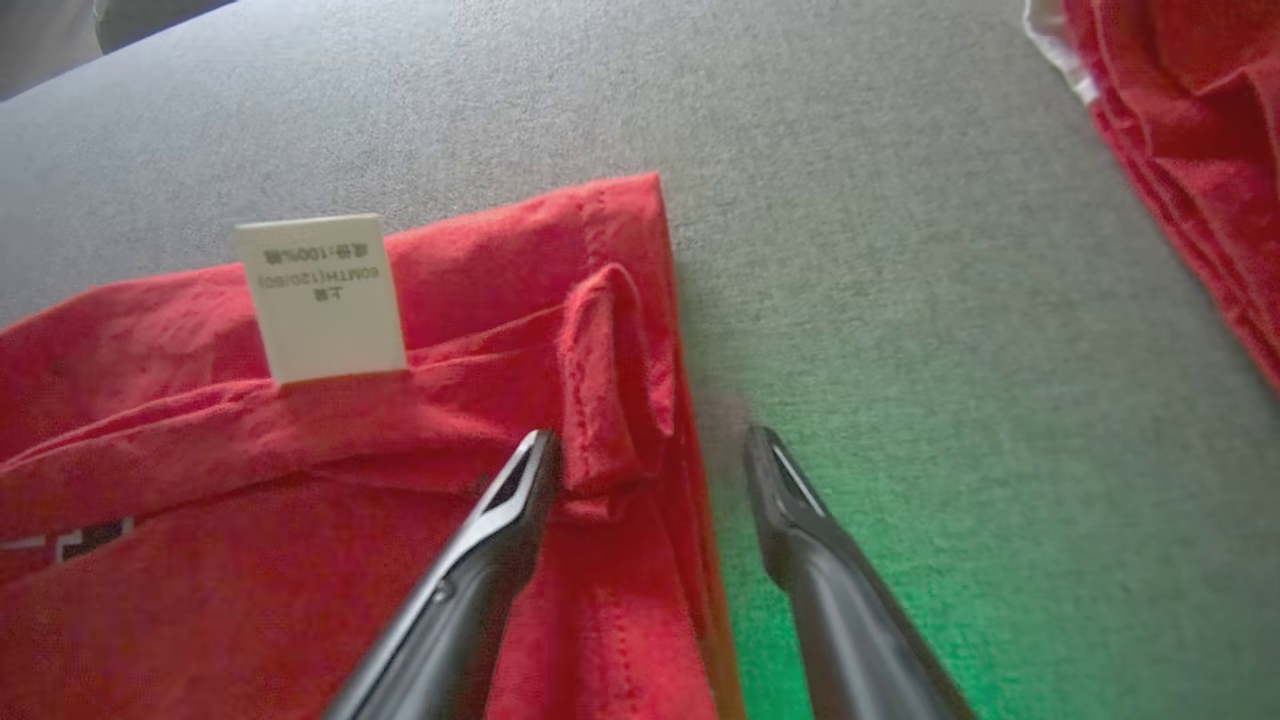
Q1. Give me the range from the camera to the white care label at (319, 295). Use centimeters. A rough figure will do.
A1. 10 centimeters from the camera.

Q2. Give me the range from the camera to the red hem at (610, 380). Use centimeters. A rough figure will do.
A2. 9 centimeters from the camera.

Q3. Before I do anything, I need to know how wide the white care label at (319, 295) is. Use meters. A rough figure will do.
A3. About 0.03 meters.

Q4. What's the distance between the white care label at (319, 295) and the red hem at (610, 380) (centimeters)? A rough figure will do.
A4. Around 6 centimeters.

